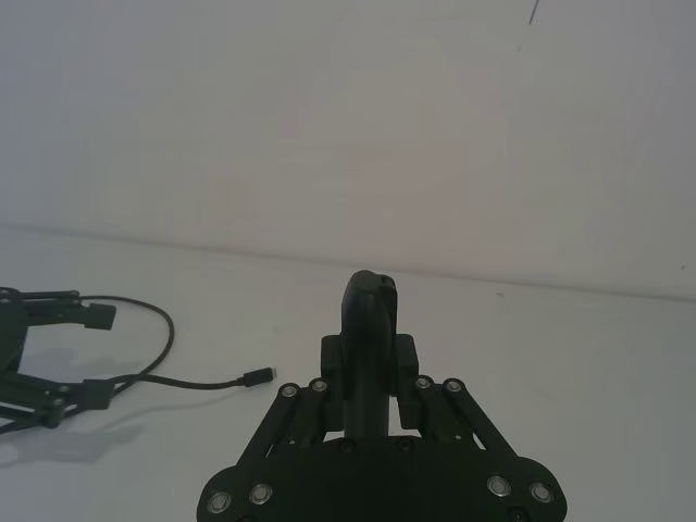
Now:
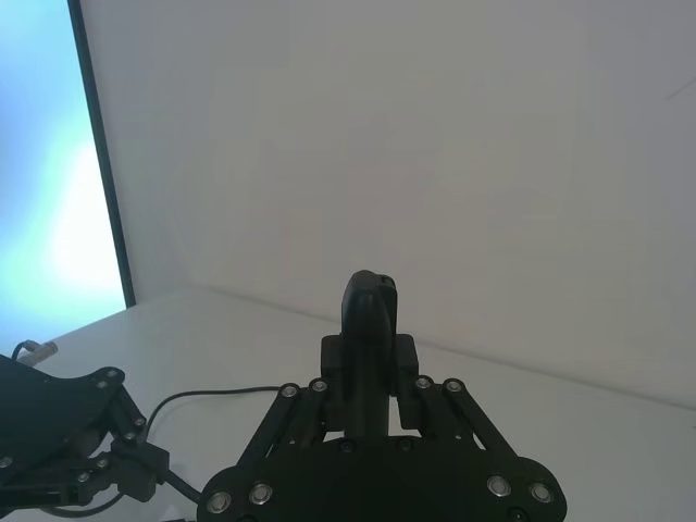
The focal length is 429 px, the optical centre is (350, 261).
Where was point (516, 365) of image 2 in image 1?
[356, 263]
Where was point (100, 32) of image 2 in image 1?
out of view
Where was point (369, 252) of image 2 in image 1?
[198, 159]
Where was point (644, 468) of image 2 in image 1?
[458, 328]
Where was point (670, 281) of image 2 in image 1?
[478, 162]
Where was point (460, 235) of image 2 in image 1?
[289, 131]
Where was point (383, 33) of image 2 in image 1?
out of view
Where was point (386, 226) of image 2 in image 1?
[212, 127]
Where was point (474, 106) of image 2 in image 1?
out of view
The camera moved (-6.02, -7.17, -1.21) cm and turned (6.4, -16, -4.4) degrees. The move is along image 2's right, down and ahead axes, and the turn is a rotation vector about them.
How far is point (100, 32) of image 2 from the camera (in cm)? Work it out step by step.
Same point in image 1: out of view, so can't triangulate
Estimated depth ≈ 80.8 cm
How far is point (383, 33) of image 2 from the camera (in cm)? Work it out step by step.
Same point in image 1: out of view, so can't triangulate
Estimated depth ≈ 55.4 cm
